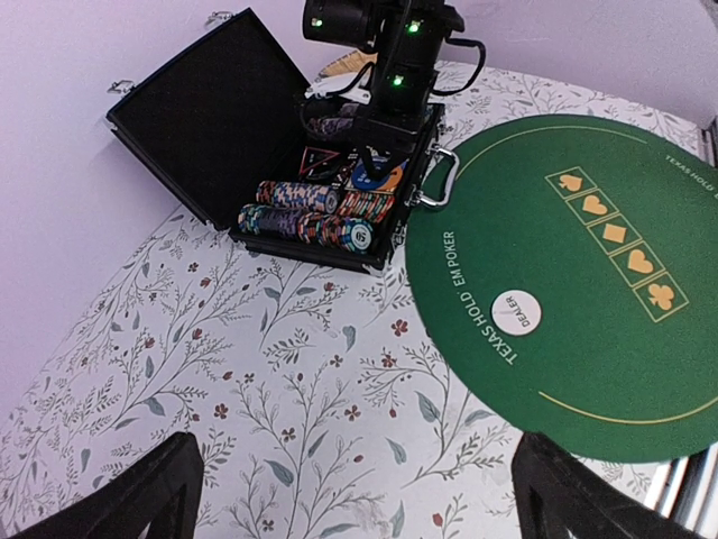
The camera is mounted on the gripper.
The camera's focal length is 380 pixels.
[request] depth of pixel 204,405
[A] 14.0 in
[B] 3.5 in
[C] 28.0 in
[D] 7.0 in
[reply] [A]
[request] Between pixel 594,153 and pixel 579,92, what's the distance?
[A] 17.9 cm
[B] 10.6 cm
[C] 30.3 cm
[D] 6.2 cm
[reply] [A]
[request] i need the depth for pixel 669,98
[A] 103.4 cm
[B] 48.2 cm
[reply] [B]
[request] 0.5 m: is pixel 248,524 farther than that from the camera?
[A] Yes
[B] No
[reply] [B]
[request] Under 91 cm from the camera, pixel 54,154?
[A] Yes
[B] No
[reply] [A]
